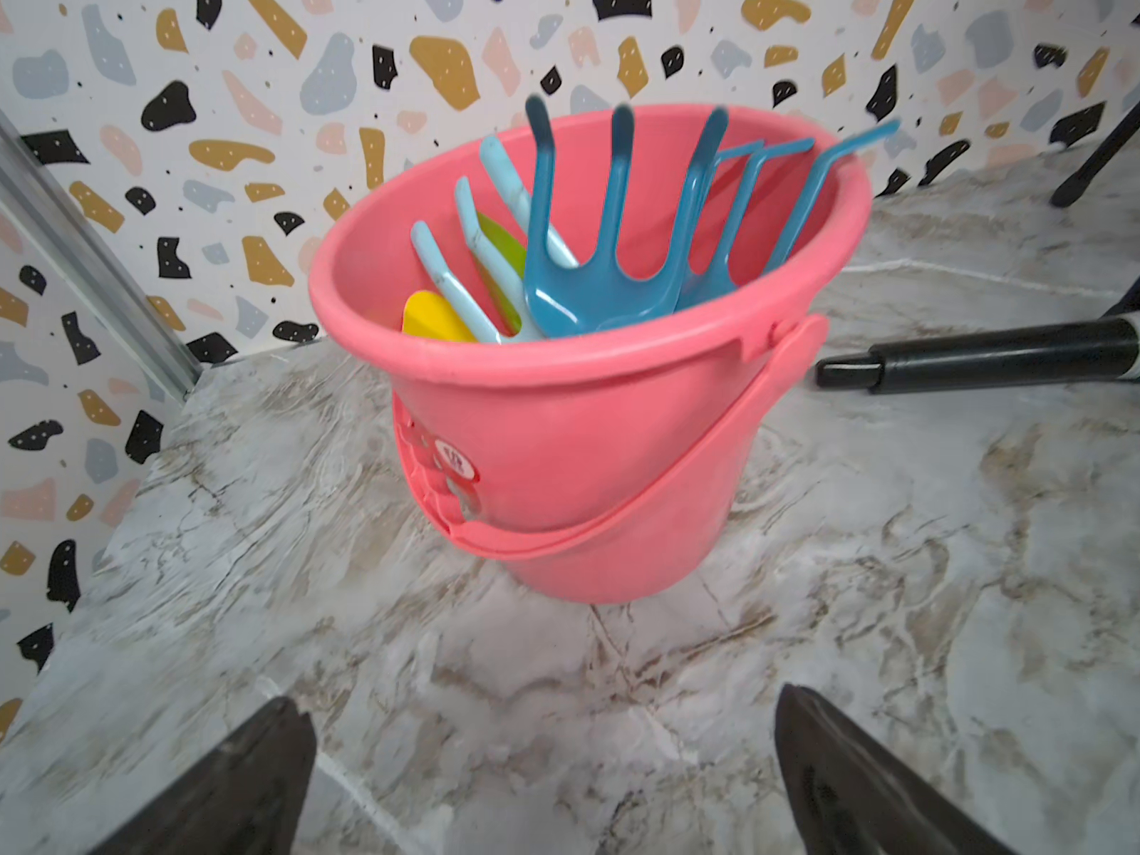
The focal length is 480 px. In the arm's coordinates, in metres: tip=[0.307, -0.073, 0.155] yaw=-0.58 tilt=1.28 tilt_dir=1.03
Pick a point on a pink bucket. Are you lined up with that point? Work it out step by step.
Pink bucket: pixel (587, 440)
Where the gripper would land if it went straight down: (595, 852)
Error right in the image ≈ 0.013 m
Error up in the image ≈ 0.075 m
Image right, in the arm's axes = (cos(yaw), sin(yaw)) = (cos(-0.58), sin(-0.58)) = (0.836, -0.548)
Image up, in the arm's axes = (-sin(yaw), cos(yaw)) = (0.548, 0.836)
Move = error right × image right + error up × image up = 0.013 × (0.836, -0.548) + 0.075 × (0.548, 0.836) = (0.052, 0.056) m
Target = tip + move = (0.307, -0.073) + (0.052, 0.056) = (0.359, -0.017) m
Distance to move = √(0.052² + 0.056²) = 0.076 m
Lined up (within 0.02 m)? 0.076 ≥ 0.02, so no
